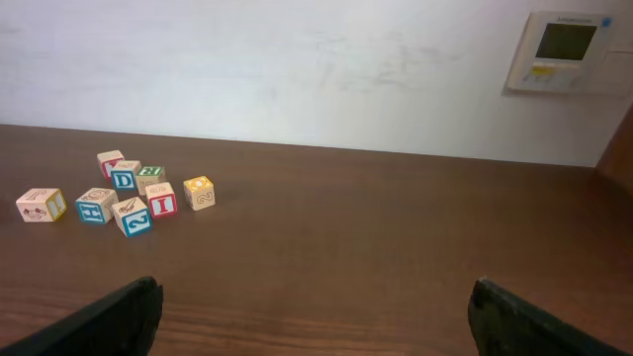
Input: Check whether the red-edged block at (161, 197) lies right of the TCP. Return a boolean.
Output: false
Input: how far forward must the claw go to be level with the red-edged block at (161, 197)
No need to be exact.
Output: The red-edged block at (161, 197) is 0.27 meters ahead.
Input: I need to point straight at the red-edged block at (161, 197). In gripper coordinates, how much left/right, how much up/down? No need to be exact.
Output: It's 0.19 meters to the left and 0.11 meters down in the gripper's frame.
